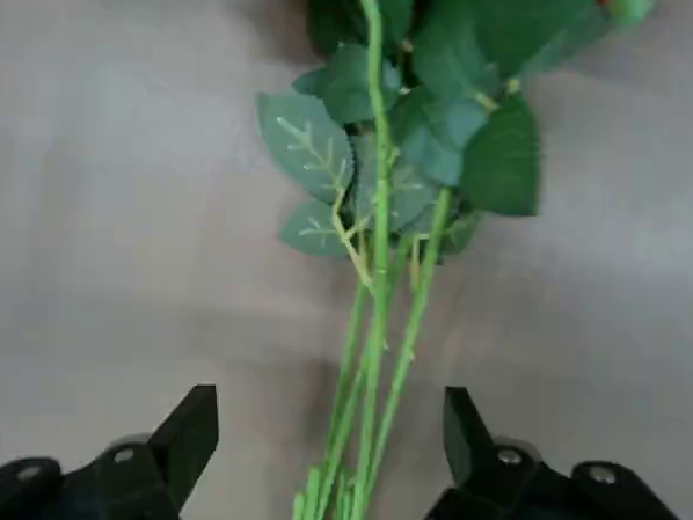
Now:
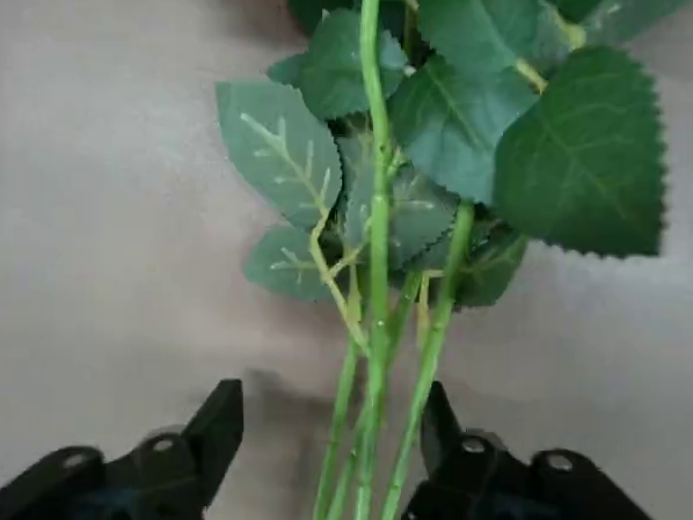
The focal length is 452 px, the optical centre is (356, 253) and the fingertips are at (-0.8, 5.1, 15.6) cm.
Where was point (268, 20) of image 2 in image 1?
[296, 47]
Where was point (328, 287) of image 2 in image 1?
[345, 246]
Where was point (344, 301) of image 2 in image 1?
[357, 255]
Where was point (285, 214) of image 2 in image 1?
[312, 193]
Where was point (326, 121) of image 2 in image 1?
[342, 124]
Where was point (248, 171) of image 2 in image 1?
[282, 160]
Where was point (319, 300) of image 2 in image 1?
[335, 259]
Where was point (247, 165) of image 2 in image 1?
[281, 155]
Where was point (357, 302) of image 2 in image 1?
[365, 258]
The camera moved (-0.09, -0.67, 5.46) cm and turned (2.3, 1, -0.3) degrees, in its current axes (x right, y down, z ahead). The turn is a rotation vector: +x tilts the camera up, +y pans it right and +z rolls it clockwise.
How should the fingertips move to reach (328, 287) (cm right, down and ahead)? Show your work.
Same point in image 1: (345, 246)
Lens distortion: small
Without the rotation = (345, 246) rotated by (-2.3, -1, 0.3) degrees = (337, 264)
Shift in y = 264 - 287 = -23 px
Pixels from centre = 264 - 253 = 11 px
Depth = (focal length × move down - pixels from centre × move ahead) / shift = (452 × (-0.67) - 11 × 5.46) / (-23) = (-302.84 - 60.06) / (-23) = -362.9 / (-23) = 15.8 cm
Right of the camera = (x - centre x) × depth / focal length = (328 - 356) × 15.8 / 452 = -1.0 cm
Down from the camera = (y - centre y) × depth / focal length = (287 - 253) × 15.8 / 452 = 1.2 cm
Offset = (right, down, depth) - fingertips = (-1.0, 1.2, 15.8) - (-0.8, 5.1, 15.6) = (-0.2, -3.9, 0.2) cm
Between the fingers? no
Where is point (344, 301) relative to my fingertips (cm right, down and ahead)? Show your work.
Same point in image 1: (357, 255)
Lens distortion: small
Without the rotation = (357, 255) rotated by (-2.3, -1, 0.3) degrees = (349, 273)
Shift in y = 273 - 301 = -28 px
Pixels from centre = 273 - 253 = 20 px
Depth = (focal length × move down - pixels from centre × move ahead) / shift = (452 × (-0.67) - 20 × 5.46) / (-28) = (-302.84 - 109.2) / (-28) = -412.04 / (-28) = 14.7 cm
Right of the camera = (x - centre x) × depth / focal length = (344 - 356) × 14.7 / 452 = -0.4 cm
Down from the camera = (y - centre y) × depth / focal length = (301 - 253) × 14.7 / 452 = 1.6 cm
Offset = (right, down, depth) - fingertips = (-0.4, 1.6, 14.7) - (-0.8, 5.1, 15.6) = (0.4, -3.5, -0.9) cm
Between the fingers? no
